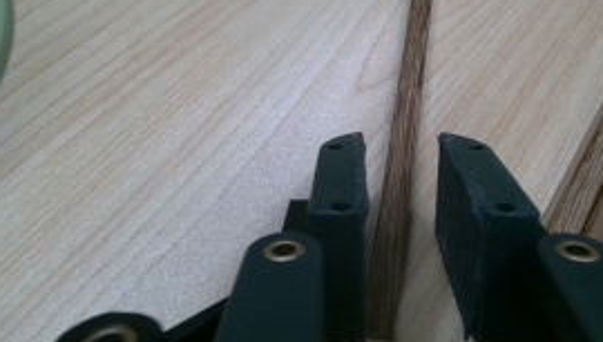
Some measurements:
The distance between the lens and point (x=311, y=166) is 4.7 in.
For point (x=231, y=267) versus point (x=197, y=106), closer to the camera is point (x=231, y=267).
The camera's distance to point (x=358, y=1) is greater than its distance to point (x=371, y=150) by 1.1 in.
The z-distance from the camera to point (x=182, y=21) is 5.8 in.
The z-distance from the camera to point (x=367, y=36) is 5.5 in.
